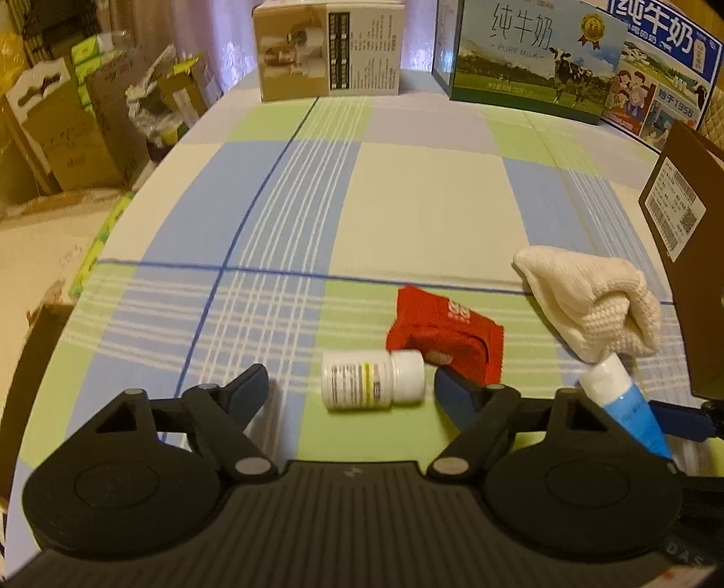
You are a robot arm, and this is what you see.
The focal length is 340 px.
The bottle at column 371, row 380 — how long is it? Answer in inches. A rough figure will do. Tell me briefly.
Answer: close to 2 inches
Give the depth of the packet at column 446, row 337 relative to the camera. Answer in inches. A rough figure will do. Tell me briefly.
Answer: Estimated at 7 inches.
